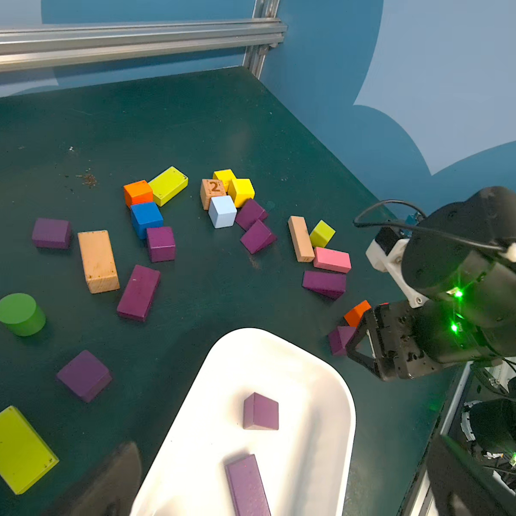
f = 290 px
Query: After a 20 cm push forward along its pointing axis, is the end effector still shy of the purple cube @ 85,375? (Y/N)
Result: N
Query: Up or down in my own frame, to aim at the small dark purple matte brick @ 249,499?
Result: down
Query: Should the hand be moved left or right to match up with the small dark purple matte brick @ 249,499?
Result: left
Query: Does the TCP fall short of the small dark purple matte brick @ 249,499 after 6 cm along its heading? (Y/N)
Result: Y
Query: How far is the purple cube @ 85,375 displaced sideways from the gripper fingers?
Result: left 17.4 cm
